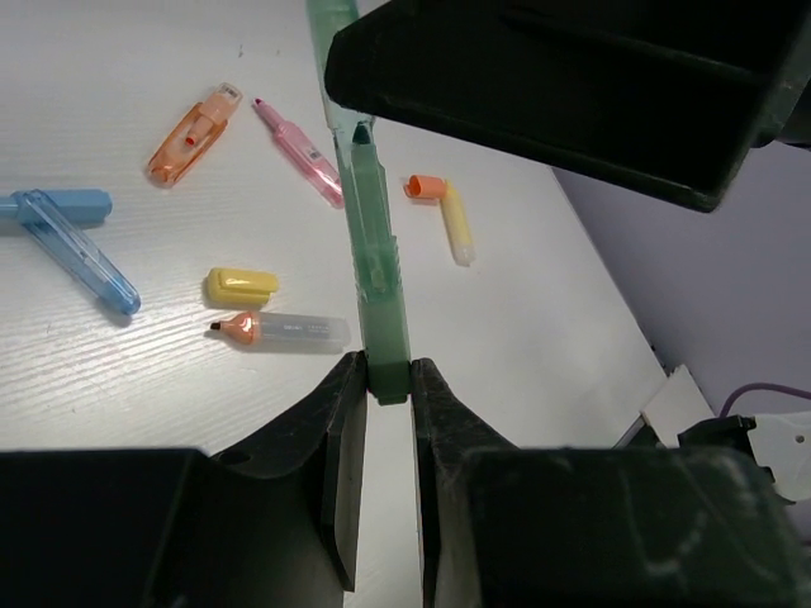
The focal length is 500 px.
Along the image's horizontal, which way should someone push the yellow cap at (241, 286) to move it toward the green highlighter at (378, 279), left or right?
right

Would a stick that only spans the distance from the camera to the blue highlighter at (70, 234) be long enough to touch the pink highlighter at (300, 152) from the camera?
no

If this camera image were flipped horizontally twice, which side of the yellow highlighter at (446, 215) would the yellow cap at (241, 286) be on: right or left?
left

Cutting a taut straight cable from the camera to each object, which object, the pink highlighter at (300, 152) or the blue highlighter at (70, 234), gets the longer cable?
the pink highlighter

One person says the green highlighter at (378, 279) is left of the blue highlighter at (70, 234) in the camera view; another says right. Which word did the mistaken person use: left or right?
left

A point one quarter of the way from the blue highlighter at (70, 234) toward the yellow highlighter at (446, 215) lies on which side of the blue highlighter at (70, 234), right or left?
right

